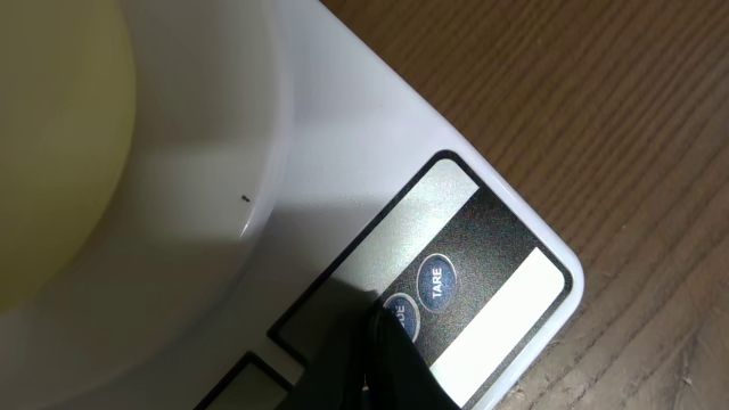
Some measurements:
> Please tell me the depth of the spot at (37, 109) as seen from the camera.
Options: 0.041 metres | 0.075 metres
0.075 metres
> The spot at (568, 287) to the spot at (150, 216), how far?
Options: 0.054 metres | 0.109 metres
0.109 metres
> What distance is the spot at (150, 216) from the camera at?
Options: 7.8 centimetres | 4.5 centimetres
7.8 centimetres
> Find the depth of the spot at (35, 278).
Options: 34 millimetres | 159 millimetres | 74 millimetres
74 millimetres
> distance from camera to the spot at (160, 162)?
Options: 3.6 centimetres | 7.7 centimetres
7.7 centimetres
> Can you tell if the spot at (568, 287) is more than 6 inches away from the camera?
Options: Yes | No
No
